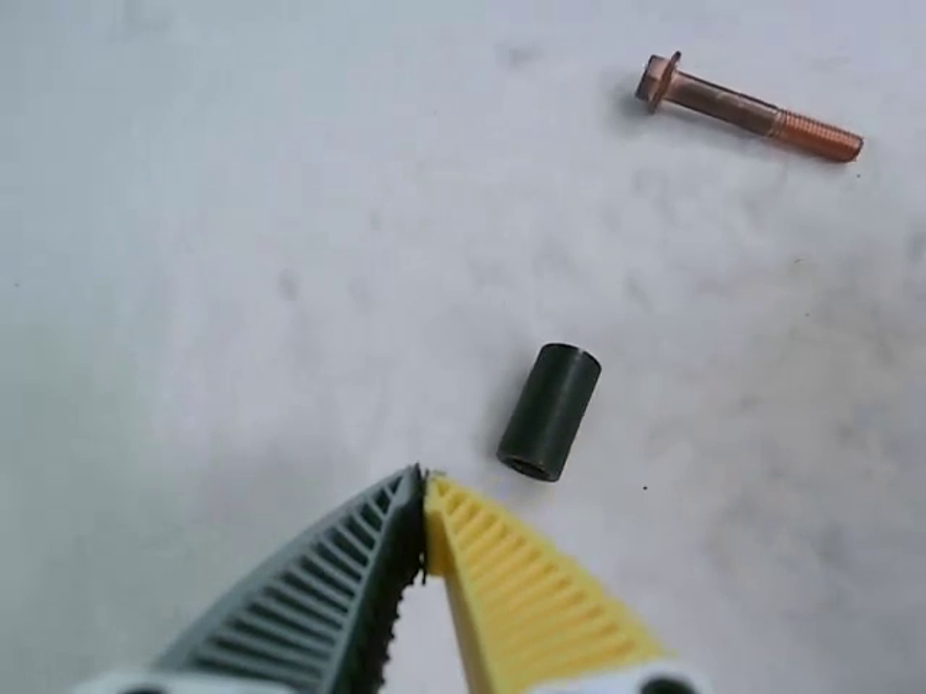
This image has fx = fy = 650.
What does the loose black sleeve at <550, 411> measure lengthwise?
approximately 3.5 cm
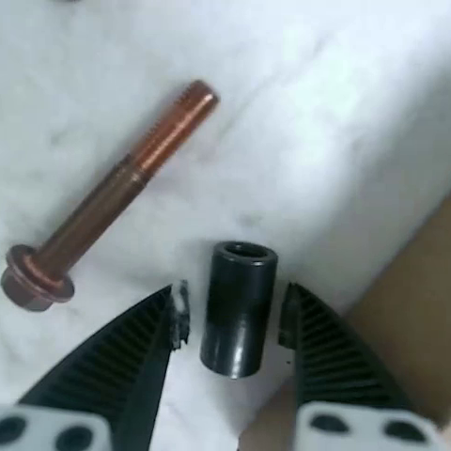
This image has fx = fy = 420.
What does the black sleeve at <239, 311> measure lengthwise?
approximately 3.8 cm
